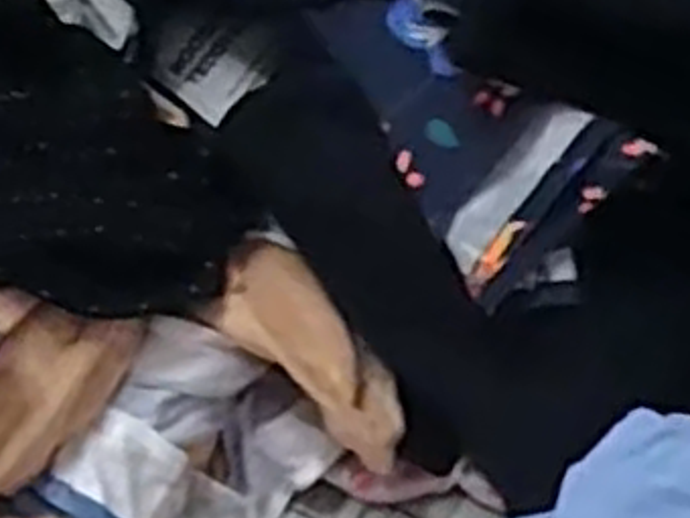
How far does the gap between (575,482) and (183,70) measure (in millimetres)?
341

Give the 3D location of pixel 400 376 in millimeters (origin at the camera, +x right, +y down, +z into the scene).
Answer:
(32, 68, 760)

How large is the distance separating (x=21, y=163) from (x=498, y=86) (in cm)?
22.9

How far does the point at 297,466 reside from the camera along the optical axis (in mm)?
739

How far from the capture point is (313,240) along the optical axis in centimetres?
73.4

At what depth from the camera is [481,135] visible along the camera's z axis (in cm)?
62.4

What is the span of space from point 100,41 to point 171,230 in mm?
123

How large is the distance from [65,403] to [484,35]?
27.4 cm

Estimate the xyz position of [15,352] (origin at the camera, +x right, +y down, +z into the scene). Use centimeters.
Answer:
(-16.1, 4.6, 64.7)

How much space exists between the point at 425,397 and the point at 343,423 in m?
0.093

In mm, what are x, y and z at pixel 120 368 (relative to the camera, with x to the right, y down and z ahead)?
(-115, 56, 681)

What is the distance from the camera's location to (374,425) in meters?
0.692

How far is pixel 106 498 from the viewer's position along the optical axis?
667 mm

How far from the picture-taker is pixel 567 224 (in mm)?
625

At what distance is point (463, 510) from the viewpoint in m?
0.766

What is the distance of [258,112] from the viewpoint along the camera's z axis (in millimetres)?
706

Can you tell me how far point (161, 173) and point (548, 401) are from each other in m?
0.244

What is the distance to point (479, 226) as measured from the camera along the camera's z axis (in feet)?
2.030
